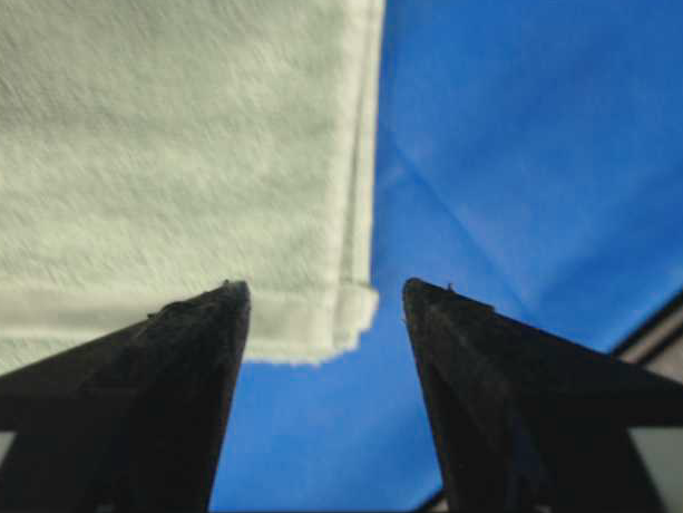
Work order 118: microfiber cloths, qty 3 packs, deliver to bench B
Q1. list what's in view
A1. cloth, blue surface, two gripper fingers

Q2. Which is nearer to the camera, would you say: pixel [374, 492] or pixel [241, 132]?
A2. Pixel [241, 132] sits closer.

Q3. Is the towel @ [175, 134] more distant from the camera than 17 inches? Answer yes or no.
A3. No.

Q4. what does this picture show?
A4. A wrist camera view of a pale green cloth lying on a blue surface, with two dark gripper fingers in front.

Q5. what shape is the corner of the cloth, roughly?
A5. roughly a right angle

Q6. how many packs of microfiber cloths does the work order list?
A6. The work order lists 3 packs.

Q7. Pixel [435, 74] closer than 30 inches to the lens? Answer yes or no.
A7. Yes.

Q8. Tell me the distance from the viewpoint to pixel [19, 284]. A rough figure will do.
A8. Its depth is about 10 inches.

